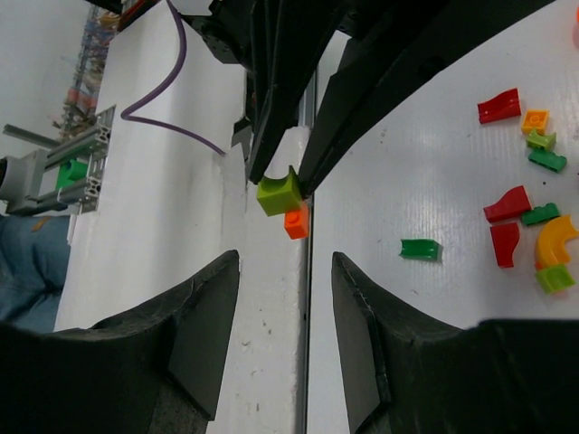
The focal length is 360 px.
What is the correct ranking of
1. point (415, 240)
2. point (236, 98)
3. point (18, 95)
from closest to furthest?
point (415, 240) → point (236, 98) → point (18, 95)

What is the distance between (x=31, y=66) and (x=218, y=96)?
194.7 centimetres

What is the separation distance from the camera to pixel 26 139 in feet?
5.724

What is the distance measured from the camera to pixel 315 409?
0.343m

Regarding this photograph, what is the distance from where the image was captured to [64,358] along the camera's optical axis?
0.044 metres

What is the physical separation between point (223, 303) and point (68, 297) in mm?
733

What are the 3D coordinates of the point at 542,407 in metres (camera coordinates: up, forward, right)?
(-0.016, 0.029, 0.020)

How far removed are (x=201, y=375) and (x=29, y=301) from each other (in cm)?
90.8

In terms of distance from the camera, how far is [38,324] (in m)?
0.754

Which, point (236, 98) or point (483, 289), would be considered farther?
point (236, 98)

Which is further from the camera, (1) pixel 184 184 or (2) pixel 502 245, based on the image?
(1) pixel 184 184

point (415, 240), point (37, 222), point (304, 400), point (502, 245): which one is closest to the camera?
point (502, 245)

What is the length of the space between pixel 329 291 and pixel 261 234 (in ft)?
0.375

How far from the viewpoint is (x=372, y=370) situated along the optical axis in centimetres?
6.6

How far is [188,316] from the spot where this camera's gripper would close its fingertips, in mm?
69

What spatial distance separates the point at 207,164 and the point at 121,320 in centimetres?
49.5

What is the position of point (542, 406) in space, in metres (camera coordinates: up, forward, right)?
(-0.016, 0.029, 0.020)

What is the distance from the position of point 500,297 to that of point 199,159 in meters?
0.453

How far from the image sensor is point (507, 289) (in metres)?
0.274

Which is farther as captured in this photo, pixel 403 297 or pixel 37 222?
pixel 37 222

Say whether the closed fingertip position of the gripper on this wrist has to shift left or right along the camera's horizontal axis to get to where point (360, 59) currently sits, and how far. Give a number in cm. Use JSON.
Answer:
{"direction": "right", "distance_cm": 2.7}

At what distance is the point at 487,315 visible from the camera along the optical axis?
278 mm

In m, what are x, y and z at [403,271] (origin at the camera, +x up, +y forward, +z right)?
(-0.052, 0.325, 0.098)

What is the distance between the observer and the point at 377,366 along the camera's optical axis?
62 millimetres

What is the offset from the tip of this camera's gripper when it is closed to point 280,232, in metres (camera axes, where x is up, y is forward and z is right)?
(-0.002, 0.265, -0.014)

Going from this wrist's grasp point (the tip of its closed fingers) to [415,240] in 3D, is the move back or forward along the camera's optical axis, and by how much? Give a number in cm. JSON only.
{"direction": "forward", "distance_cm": 16.4}

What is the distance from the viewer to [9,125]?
1.723 meters
